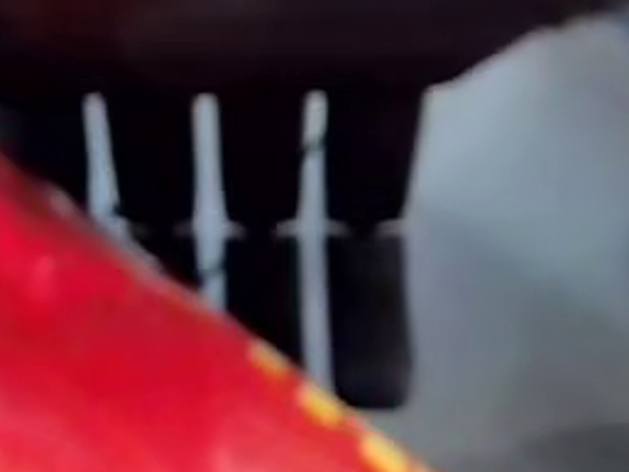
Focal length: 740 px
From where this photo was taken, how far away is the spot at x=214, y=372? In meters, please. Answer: ~0.090 meters
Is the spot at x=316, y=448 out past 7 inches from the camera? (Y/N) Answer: N
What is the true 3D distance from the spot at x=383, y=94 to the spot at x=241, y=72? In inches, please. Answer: ~1.2 inches
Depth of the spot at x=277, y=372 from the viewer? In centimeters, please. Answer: ~9.4 centimeters
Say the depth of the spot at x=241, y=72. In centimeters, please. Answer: ~7.6 centimeters
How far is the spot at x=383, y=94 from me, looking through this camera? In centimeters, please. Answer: ~10.2 centimeters
